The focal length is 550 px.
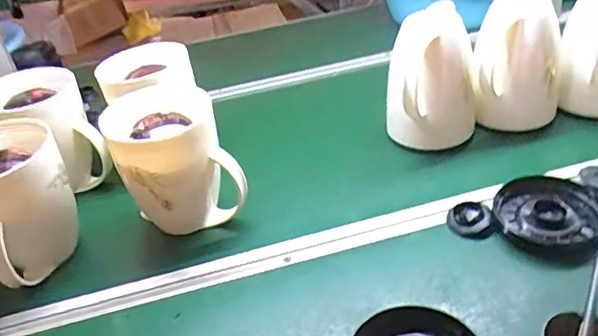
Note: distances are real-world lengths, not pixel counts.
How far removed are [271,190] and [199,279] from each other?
0.18m

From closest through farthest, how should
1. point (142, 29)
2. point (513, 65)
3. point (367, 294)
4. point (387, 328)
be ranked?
1. point (387, 328)
2. point (367, 294)
3. point (513, 65)
4. point (142, 29)

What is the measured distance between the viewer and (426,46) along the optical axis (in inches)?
31.57

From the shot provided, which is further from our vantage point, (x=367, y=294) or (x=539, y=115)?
(x=539, y=115)

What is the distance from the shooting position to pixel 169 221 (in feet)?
2.50

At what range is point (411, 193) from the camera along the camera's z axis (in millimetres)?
827

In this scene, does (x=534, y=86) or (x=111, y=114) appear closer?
(x=111, y=114)

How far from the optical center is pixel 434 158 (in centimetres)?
86.7

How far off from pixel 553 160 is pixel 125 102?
63.9 centimetres

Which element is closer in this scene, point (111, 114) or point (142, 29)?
point (111, 114)

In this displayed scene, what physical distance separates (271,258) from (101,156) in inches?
13.80

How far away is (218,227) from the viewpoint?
0.78m

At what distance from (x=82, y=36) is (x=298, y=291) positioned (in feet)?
4.21

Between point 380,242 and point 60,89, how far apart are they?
1.563 feet

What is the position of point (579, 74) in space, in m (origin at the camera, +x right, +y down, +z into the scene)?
(0.440, -0.146, 0.868)

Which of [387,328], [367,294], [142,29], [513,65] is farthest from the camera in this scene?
[142,29]

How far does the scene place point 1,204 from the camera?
64.8cm

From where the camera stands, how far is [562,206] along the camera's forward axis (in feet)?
2.38

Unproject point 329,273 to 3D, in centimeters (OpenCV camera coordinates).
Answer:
(3.8, 13.3, 69.8)

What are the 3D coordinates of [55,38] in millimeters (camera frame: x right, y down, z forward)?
(-488, -260, 1113)

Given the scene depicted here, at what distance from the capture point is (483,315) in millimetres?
624

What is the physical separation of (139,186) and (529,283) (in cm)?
49.6

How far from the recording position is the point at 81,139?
83.8 cm
